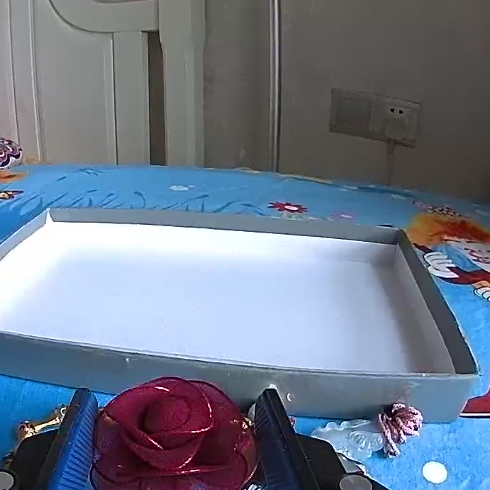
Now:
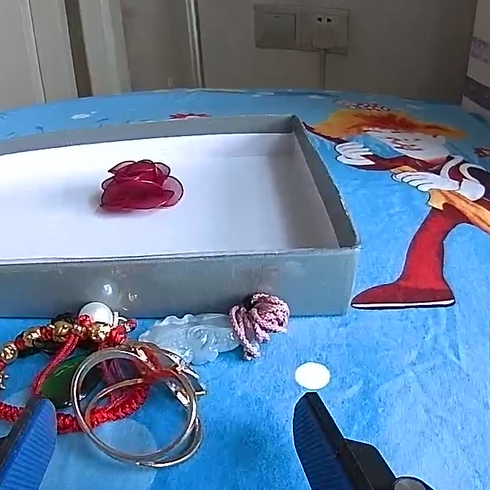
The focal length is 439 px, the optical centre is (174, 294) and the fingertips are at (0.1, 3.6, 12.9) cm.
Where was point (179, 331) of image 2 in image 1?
[342, 436]
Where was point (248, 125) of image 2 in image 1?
[357, 233]
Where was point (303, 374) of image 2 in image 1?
[428, 471]
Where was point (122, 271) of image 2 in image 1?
[287, 377]
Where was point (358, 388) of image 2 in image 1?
[467, 483]
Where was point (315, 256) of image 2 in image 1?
[448, 380]
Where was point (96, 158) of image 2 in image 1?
[211, 244]
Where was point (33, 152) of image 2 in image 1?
[148, 226]
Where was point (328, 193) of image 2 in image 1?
[443, 317]
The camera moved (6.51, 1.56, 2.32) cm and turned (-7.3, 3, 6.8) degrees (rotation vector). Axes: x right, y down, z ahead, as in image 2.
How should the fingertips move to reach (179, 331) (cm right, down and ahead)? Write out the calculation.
Same point in image 1: (342, 436)
Lens distortion: too large to triangulate
Depth by eye ≈ 15.3 cm
Right of the camera = (x - centre x) * depth / focal length = (179 - 174) * 15.3 / 439 = 0.2 cm
Down from the camera = (y - centre y) * depth / focal length = (331 - 294) * 15.3 / 439 = 1.3 cm
Offset = (right, down, depth) - fingertips = (0.2, 1.3, 15.3) - (0.1, 3.6, 12.9) = (0.1, -2.3, 2.4) cm
Between the fingers? no
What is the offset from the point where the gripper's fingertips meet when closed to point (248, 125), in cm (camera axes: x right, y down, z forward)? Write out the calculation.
Same point in image 1: (357, 233)
Lens distortion: too large to triangulate
Depth by eye ≈ 28.6 cm
Right of the camera ≈ 5.1 cm
Down from the camera ≈ -11.7 cm
Offset = (right, down, depth) - fingertips = (5.1, -11.7, 28.6) - (0.1, 3.6, 12.9) = (5.0, -15.3, 15.7) cm
Between the fingers? no
